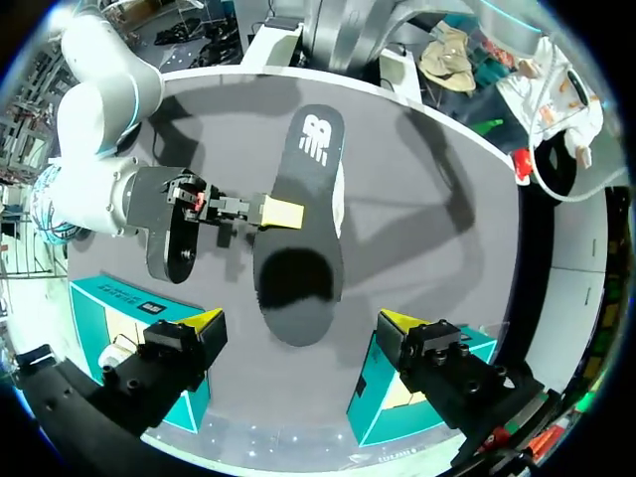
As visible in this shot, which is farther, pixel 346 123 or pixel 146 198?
pixel 346 123

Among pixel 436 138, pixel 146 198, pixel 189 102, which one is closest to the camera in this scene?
pixel 146 198

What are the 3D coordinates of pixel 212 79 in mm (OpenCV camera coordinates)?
(-275, -444, 414)

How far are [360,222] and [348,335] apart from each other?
0.866ft

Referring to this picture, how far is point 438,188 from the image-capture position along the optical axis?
1.578 ft

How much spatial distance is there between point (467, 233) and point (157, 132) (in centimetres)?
91.5

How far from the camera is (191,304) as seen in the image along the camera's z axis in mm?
409

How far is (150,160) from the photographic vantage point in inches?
15.59

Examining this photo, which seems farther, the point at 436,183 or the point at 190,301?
the point at 436,183

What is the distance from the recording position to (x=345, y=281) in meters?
0.450

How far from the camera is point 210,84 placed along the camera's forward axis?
1.358ft

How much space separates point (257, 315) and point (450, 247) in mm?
522

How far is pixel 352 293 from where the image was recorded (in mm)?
452

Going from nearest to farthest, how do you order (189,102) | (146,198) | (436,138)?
(146,198), (189,102), (436,138)

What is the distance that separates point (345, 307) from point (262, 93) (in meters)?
0.555

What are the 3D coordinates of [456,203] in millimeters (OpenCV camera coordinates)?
(415, -98, 489)

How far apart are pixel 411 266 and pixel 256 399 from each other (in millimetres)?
531

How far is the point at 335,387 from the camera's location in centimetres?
44.7

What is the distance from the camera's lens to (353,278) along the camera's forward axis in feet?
1.483

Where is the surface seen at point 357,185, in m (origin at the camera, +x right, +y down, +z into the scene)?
(0.104, -0.117, 0.453)

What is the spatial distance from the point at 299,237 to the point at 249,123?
37.4 centimetres

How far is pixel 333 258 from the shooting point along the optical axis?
0.201m

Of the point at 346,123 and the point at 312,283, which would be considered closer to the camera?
the point at 312,283
